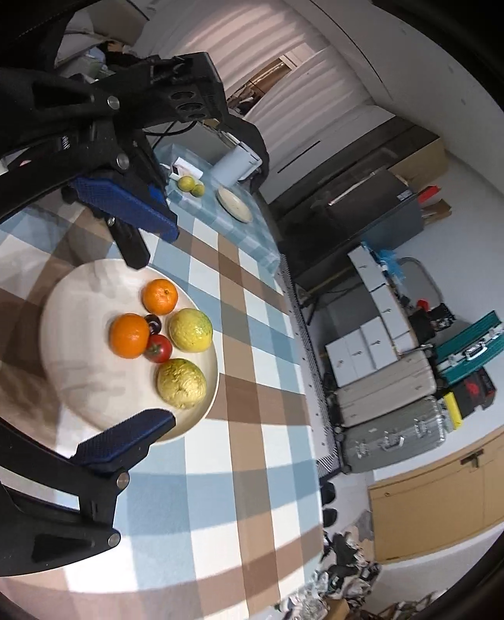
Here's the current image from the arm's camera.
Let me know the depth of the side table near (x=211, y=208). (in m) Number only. 0.781
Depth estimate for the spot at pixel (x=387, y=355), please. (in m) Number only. 1.372
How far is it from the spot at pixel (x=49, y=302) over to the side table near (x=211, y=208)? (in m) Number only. 0.736
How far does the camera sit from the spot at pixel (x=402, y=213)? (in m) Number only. 1.545
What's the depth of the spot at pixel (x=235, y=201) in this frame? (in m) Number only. 0.952
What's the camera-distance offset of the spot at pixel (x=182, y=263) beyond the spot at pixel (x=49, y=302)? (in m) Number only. 0.210
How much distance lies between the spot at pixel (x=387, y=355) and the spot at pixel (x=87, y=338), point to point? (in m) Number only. 1.676
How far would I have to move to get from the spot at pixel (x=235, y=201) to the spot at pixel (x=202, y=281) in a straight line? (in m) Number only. 0.732
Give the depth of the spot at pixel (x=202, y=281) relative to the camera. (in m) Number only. 0.384
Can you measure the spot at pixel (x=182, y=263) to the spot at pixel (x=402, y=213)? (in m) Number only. 2.117
